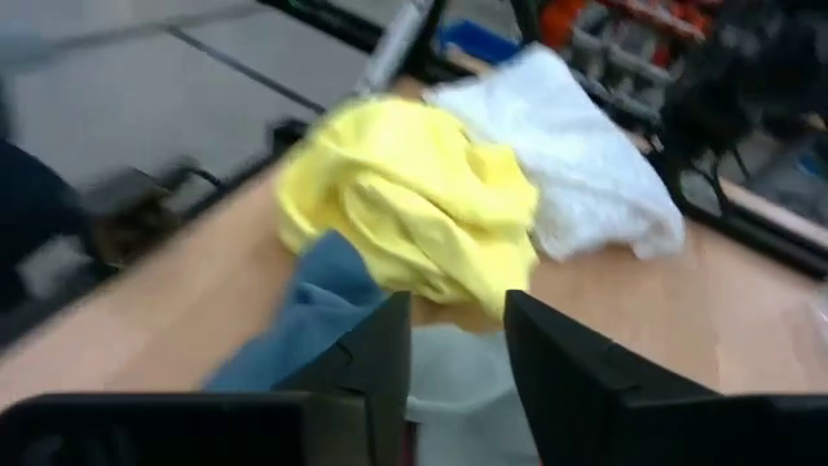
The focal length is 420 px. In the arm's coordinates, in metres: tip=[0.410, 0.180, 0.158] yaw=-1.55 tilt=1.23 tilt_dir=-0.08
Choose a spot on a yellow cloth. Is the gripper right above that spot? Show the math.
Yellow cloth: at (414, 206)
Going straight down, the gripper lands: below the picture
Gap right in the picture: about 0.010 m
Gap up in the picture: about 0.146 m
Picture right, in the arm's axes = (cos(yaw), sin(yaw)) = (cos(-1.55), sin(-1.55)) = (0.021, -1.000)
Picture up, in the arm's axes = (-sin(yaw), cos(yaw)) = (1.000, 0.021)
Move = gap right * picture right + gap up * picture up = 0.010 * (0.021, -1.000) + 0.146 * (1.000, 0.021) = (0.146, -0.007) m
Goal = tip + move = (0.410, 0.180) + (0.146, -0.007) = (0.556, 0.173) m
Length of the move = sqrt(0.146^2 + (-0.007)^2) = 0.146 m
Lined up (within 0.02 m)? 0.146 >= 0.02, so no
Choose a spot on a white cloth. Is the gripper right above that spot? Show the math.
White cloth: at (568, 154)
Going straight down, the gripper lands: below the picture
Gap right in the picture: about 0.164 m
Gap up in the picture: about 0.285 m
Picture right, in the arm's axes = (cos(yaw), sin(yaw)) = (cos(-1.55), sin(-1.55)) = (0.021, -1.000)
Picture up, in the arm's axes = (-sin(yaw), cos(yaw)) = (1.000, 0.021)
Move = gap right * picture right + gap up * picture up = 0.164 * (0.021, -1.000) + 0.285 * (1.000, 0.021) = (0.288, -0.158) m
Goal = tip + move = (0.410, 0.180) + (0.288, -0.158) = (0.698, 0.022) m
Length of the move = sqrt(0.288^2 + (-0.158)^2) = 0.328 m
Lined up (within 0.02 m)? 0.328 >= 0.02, so no
